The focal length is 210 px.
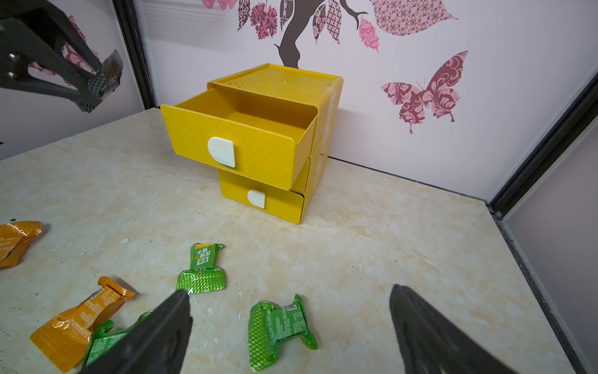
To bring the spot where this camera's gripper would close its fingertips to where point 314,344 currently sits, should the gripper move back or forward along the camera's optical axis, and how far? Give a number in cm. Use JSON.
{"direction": "forward", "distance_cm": 16.6}

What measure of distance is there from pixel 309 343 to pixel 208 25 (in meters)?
0.788

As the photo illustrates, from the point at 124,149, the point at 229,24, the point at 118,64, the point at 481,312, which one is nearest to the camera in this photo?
the point at 118,64

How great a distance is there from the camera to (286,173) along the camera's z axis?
25.1cm

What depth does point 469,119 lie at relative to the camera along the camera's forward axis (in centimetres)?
51.7

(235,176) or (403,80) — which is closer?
(235,176)

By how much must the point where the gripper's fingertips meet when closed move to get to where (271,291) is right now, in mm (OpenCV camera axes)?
(-32, 108, 223)

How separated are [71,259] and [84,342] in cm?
14.6

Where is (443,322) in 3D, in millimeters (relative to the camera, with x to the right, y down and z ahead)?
(52, 45, 71)

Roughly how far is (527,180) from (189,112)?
28.96 inches

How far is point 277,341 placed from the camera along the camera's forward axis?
0.847 feet

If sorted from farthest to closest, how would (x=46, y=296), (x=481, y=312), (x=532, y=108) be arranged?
(x=532, y=108) > (x=481, y=312) > (x=46, y=296)

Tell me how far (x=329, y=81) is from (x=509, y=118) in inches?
17.42

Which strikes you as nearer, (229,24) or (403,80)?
(403,80)

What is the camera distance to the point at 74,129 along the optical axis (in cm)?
64.5

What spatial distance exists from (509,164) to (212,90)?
28.03 inches

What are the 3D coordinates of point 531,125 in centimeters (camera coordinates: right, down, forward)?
(55.0, -11.5, 47.9)

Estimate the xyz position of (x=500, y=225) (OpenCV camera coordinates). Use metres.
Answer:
(0.525, 0.107, 0.525)

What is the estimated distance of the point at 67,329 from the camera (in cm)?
24.8

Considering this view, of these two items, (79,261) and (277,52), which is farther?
(277,52)

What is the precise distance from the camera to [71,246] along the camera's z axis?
34.2 cm

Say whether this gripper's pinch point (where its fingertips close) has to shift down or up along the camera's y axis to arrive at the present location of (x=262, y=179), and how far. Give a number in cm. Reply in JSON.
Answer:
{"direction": "up", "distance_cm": 5.1}

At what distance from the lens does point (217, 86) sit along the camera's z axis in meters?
0.347

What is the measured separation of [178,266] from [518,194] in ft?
2.535

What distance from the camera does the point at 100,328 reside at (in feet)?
0.825

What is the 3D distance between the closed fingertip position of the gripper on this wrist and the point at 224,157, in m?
0.200

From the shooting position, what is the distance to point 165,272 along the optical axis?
32.4cm
